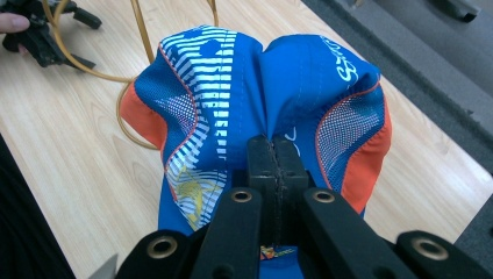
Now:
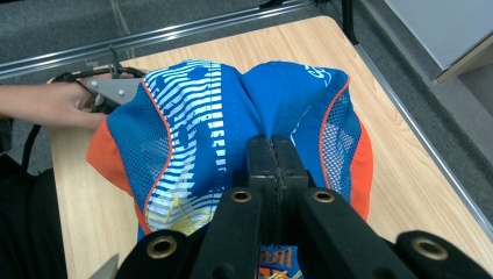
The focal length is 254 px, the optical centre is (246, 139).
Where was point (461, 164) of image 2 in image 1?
[388, 71]
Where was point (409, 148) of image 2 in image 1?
[310, 21]
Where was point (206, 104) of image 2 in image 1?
moved
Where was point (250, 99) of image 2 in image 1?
moved
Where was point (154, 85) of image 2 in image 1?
moved
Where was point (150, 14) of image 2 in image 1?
out of view
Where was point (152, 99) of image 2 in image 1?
moved
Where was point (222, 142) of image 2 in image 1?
moved
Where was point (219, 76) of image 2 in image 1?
moved
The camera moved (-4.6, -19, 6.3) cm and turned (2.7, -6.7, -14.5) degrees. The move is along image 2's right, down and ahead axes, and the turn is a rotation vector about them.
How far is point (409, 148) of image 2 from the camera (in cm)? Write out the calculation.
Same point in image 1: (310, 21)
Lens distortion: small
Without the rotation = (310, 21) rotated by (-2.7, 6.7, 14.5) degrees = (368, 54)
Shift in y = 54 - 148 = -94 px
Pixels from centre = 54 - 139 = -85 px
Depth = (focal length * move down - pixels from centre * move ahead) / shift = (254 * (-19) - (-85) * 6.3) / (-94) = (-4826 - (-535.5)) / (-94) = -4290.5 / (-94) = 45.6 cm
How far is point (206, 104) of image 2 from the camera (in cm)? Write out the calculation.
Same point in image 1: it moved, so can't triangulate
Depth by eye: about 11.7 cm
